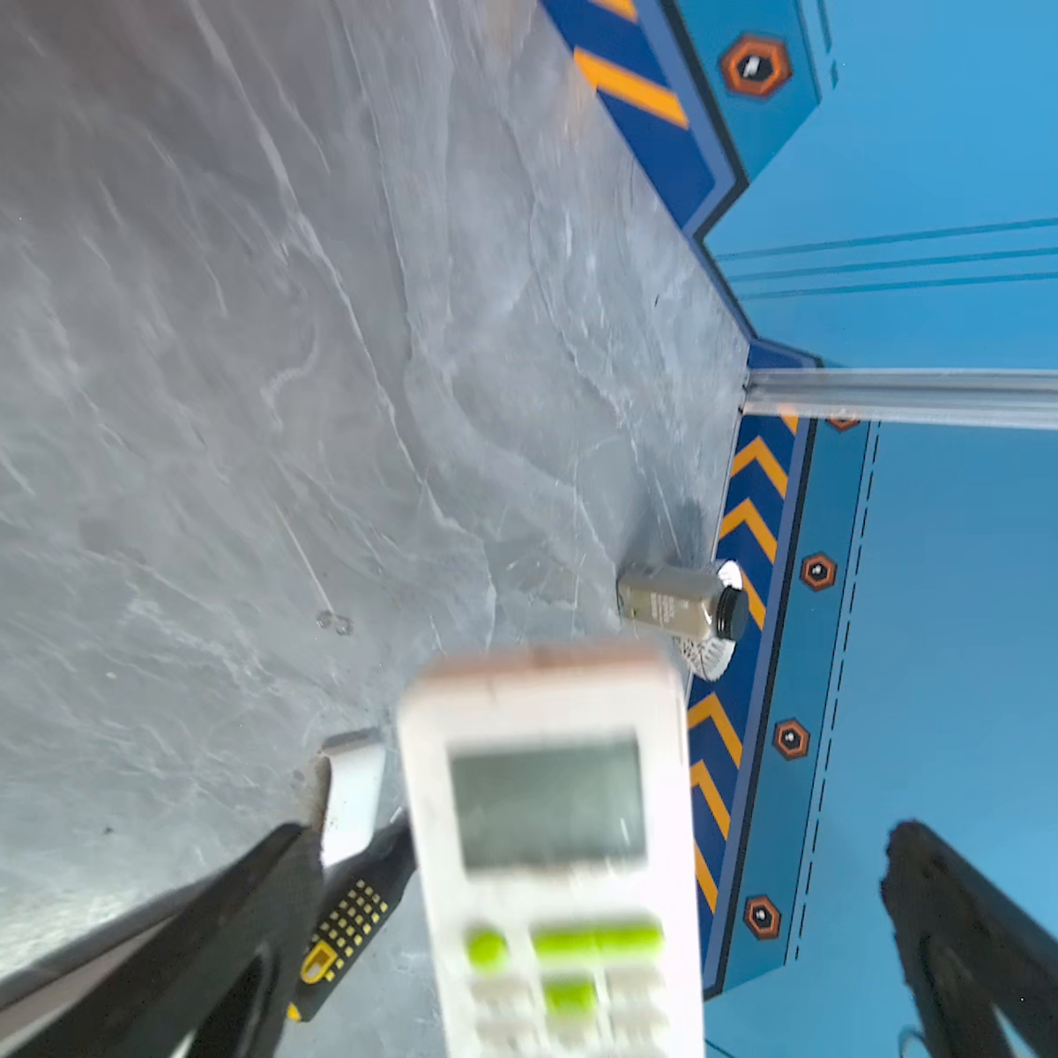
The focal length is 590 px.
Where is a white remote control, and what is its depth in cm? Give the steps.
Pixel: (547, 751)
Opposite edges: (419, 866), (693, 847)
Size in the image = sqrt((693 - 419)**2 + (866 - 847)**2) = 275 px
Real size ~ 5.4 cm
Distance from the camera = focal length * real size / size in the image = 590 * 5.4 / 275 = 11.6 cm
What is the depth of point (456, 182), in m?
0.32
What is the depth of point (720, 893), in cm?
73.5
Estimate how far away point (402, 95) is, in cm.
28.4
